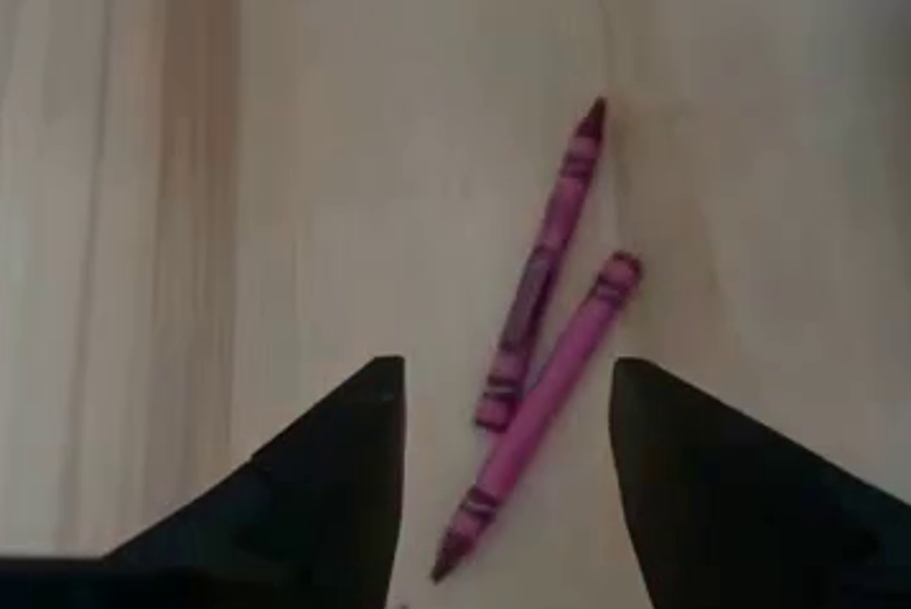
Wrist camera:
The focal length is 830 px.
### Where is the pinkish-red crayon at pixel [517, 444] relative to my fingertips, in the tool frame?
right by 8 millimetres, down by 54 millimetres and forward by 74 millimetres

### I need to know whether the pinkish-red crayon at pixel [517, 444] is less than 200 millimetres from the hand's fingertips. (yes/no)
yes

